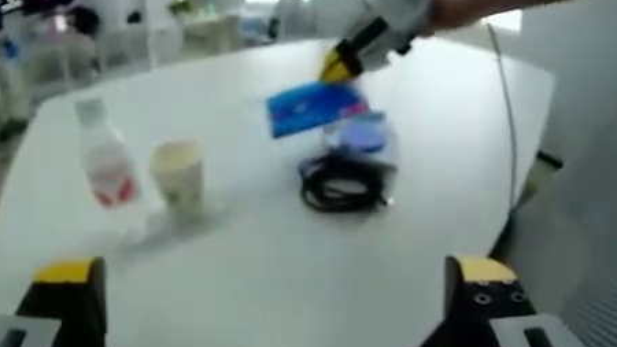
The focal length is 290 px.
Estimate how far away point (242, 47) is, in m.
3.18
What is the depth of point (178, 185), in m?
0.31
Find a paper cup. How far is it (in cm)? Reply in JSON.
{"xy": [174, 163], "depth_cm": 32.3}
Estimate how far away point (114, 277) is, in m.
0.26
